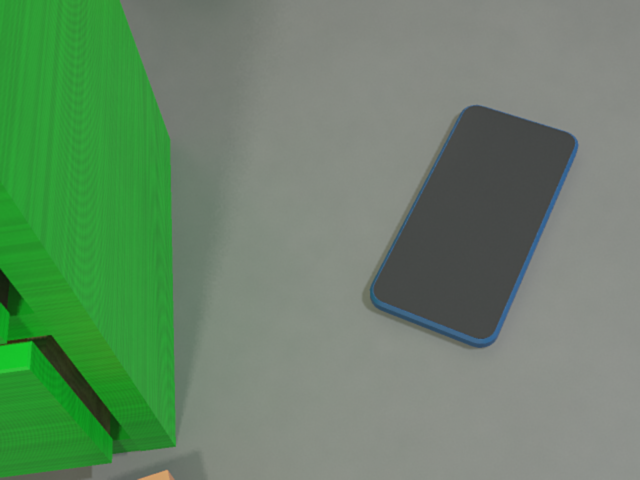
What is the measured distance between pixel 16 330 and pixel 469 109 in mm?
312

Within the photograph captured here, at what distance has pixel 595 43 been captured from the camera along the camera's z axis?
0.577m

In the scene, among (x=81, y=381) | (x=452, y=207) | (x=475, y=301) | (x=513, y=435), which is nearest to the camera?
(x=81, y=381)

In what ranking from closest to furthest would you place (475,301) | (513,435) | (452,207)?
(513,435)
(475,301)
(452,207)

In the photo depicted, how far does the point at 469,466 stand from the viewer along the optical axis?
1.443 feet

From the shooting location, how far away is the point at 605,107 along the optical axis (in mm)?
549

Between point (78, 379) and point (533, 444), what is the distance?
8.66 inches

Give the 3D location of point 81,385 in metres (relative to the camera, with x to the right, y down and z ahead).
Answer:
(-0.108, 0.066, 0.410)

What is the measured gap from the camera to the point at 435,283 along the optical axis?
19.11 inches

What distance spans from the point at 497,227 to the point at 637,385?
11.1 centimetres

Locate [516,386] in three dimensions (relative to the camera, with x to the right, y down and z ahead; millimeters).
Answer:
(100, 75, 459)

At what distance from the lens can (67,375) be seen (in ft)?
1.286

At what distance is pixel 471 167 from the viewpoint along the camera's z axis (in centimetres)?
52.4

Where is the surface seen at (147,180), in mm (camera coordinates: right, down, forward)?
(-91, -31, 477)

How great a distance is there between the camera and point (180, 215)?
1.751ft

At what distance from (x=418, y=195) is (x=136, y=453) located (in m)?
0.210

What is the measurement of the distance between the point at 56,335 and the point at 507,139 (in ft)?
0.978

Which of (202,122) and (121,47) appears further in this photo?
(202,122)

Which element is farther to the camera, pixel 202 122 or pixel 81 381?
pixel 202 122

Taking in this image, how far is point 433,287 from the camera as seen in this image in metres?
0.484

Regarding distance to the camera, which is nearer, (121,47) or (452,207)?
(121,47)

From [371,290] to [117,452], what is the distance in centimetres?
15.6

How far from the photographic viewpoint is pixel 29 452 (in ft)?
1.355
